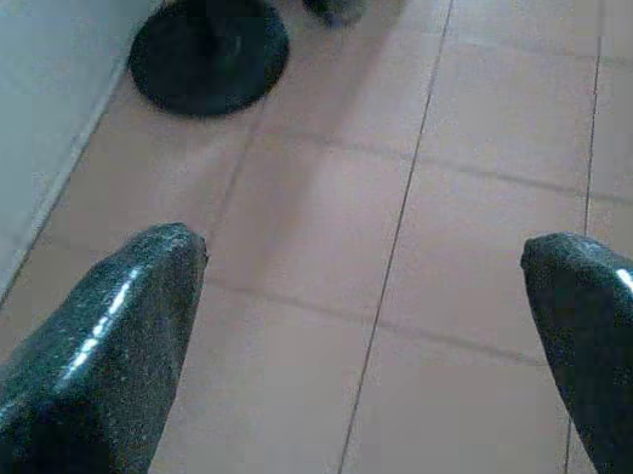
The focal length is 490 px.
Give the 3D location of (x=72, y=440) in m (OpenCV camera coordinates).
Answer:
(-0.028, 0.024, 0.059)

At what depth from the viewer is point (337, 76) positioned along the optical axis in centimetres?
93.6

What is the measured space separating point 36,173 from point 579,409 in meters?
0.936

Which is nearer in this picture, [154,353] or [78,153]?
[154,353]

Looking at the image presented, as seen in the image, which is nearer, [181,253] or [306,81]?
[181,253]

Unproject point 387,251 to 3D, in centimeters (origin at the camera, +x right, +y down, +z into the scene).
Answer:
(11.8, 2.3, 81.1)

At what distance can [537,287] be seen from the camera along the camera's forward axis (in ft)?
0.306

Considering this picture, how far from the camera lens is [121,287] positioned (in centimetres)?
7.2

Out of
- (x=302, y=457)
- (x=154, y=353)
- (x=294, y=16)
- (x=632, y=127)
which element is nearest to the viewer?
(x=154, y=353)

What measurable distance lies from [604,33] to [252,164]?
0.724m

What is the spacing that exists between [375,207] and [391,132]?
0.495ft

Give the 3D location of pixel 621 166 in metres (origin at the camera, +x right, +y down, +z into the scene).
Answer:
(0.533, -0.123, 0.826)

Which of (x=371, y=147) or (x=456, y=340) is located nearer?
(x=456, y=340)

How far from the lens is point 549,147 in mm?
849

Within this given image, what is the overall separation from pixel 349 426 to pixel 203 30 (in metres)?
0.733

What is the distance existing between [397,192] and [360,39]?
0.339m

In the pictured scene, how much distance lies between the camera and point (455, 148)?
86.4 cm

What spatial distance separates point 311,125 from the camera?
90.4 centimetres

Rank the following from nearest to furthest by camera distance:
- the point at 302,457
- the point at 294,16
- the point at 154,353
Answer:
the point at 154,353 < the point at 302,457 < the point at 294,16

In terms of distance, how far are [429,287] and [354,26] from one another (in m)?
0.552

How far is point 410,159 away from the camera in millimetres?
865

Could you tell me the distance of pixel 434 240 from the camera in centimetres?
81.0

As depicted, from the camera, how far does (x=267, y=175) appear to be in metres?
0.878
